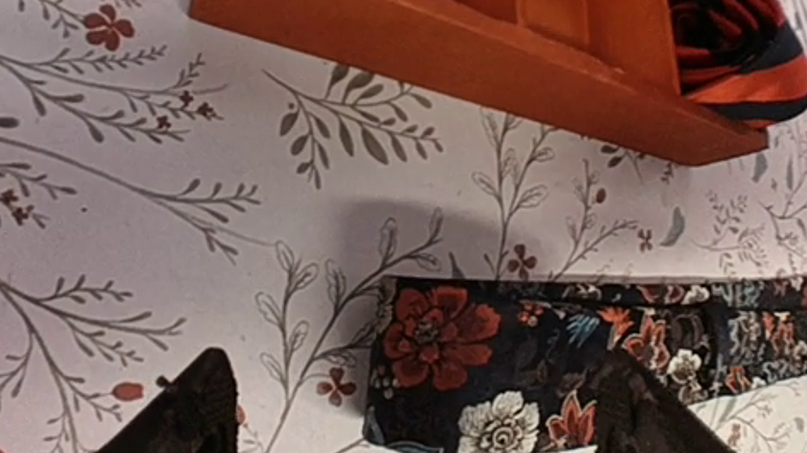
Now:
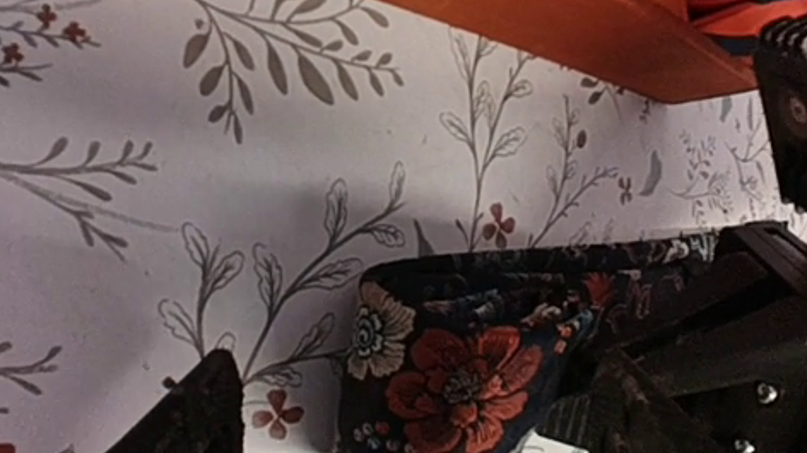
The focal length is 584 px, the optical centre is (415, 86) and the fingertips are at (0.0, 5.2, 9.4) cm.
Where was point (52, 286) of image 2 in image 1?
[183, 276]
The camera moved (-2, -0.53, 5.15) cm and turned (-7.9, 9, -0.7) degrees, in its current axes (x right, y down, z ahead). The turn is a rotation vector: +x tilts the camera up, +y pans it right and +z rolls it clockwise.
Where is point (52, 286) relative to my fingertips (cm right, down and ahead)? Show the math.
Match in image 1: (183, 276)
Lens distortion: too large to triangulate
Depth by eye ≈ 9.0 cm
Right of the camera ≈ -6.8 cm
Down from the camera ≈ 3.7 cm
Offset = (right, down, depth) - fingertips = (-6.8, 3.7, 9.0) - (0.0, 5.2, 9.4) = (-6.8, -1.5, -0.4) cm
Between the fingers? no
